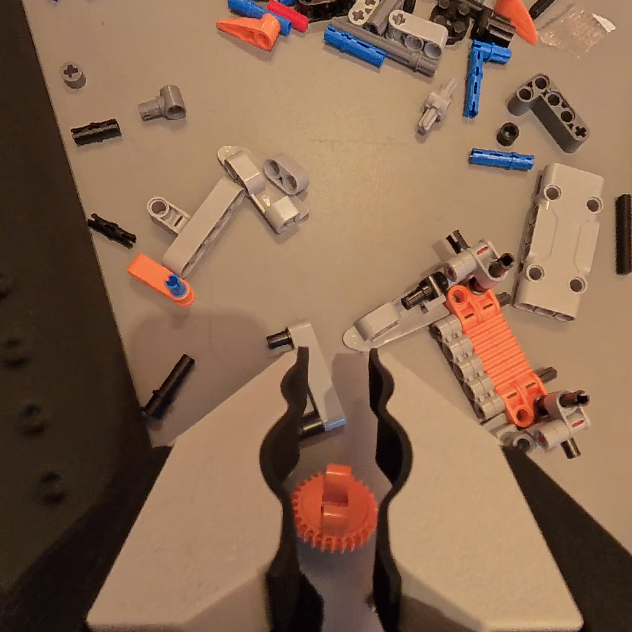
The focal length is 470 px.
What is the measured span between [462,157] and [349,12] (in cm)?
7.1

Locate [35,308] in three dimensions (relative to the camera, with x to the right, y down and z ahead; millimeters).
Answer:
(-86, 0, 154)

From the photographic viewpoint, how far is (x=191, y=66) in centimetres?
20.1

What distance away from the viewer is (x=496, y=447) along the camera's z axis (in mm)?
89

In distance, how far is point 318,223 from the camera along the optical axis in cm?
18.6

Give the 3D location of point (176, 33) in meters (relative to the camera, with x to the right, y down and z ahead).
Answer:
(-0.051, -0.102, 0.204)

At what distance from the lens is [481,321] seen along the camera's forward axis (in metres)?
0.171

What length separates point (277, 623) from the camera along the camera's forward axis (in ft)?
0.224

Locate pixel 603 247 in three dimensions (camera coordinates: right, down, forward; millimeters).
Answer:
(113, -24, 188)

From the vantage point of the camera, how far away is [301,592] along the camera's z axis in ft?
0.486

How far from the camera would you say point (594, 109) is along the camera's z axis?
8.01 inches

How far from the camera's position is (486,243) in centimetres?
16.1

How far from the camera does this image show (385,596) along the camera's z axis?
6.9 centimetres
